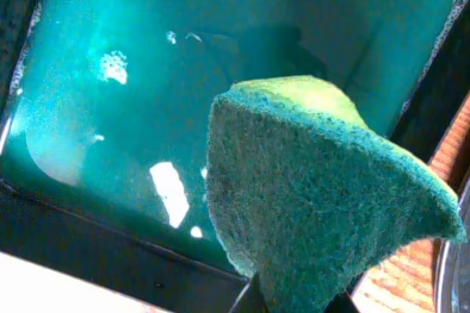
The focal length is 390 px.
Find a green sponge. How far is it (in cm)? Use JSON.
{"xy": [323, 196], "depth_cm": 7.0}
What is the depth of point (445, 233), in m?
0.076
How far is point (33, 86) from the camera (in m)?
0.180
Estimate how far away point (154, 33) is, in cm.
17.9
